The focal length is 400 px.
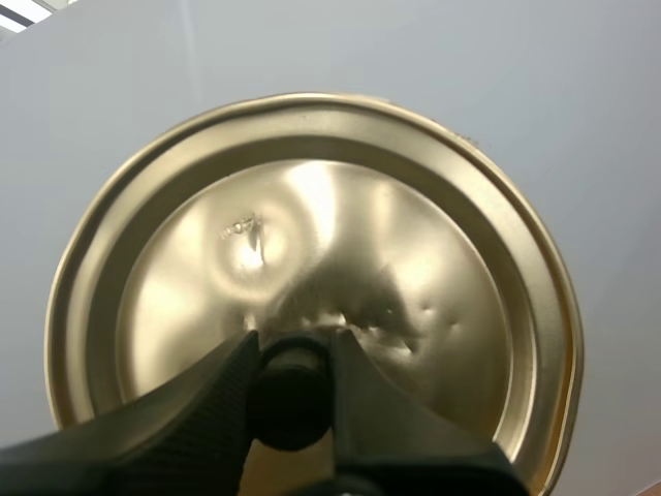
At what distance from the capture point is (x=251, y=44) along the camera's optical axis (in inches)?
17.02

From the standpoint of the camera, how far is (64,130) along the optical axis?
1.476 ft

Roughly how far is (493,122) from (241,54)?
0.916 feet

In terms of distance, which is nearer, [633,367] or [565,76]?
[565,76]

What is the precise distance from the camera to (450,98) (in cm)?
42.0

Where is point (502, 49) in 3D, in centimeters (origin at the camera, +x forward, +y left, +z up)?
(41.2, -17.0, 20.5)

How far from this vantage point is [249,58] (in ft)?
1.421

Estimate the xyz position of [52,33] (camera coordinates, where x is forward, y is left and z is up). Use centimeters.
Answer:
(44.3, 31.8, 23.8)

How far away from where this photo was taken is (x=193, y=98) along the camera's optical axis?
440 millimetres

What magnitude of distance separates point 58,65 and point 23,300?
277mm

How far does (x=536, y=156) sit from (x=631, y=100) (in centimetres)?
10.9

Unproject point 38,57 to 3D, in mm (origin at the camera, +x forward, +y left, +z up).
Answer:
(446, 335, 213)

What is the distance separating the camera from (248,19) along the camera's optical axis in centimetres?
43.1

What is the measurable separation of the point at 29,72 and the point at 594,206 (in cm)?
63.6

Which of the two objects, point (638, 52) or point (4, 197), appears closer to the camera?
point (638, 52)

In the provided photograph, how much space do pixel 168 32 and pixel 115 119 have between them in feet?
0.370

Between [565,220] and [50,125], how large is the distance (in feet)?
1.895

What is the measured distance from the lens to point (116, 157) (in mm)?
450

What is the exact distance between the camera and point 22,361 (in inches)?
19.36

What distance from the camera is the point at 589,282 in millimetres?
438
